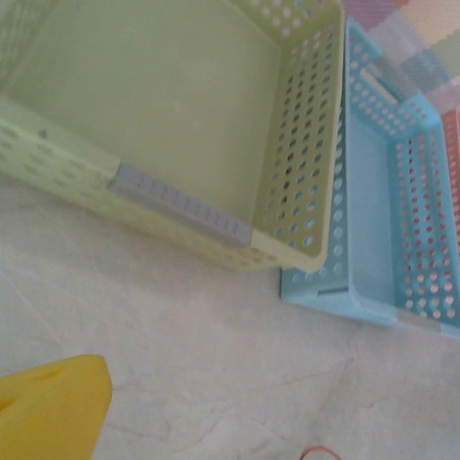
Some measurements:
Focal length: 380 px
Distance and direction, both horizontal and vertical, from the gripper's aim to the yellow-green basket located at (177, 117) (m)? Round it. 0.08 m to the left, 0.02 m up
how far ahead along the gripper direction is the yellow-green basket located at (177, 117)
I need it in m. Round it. about 0.24 m
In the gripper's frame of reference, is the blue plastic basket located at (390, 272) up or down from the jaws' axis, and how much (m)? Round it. 0.18 m down
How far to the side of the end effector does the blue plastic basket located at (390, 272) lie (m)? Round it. 0.14 m to the right
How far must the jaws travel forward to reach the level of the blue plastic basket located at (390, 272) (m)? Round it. about 0.33 m
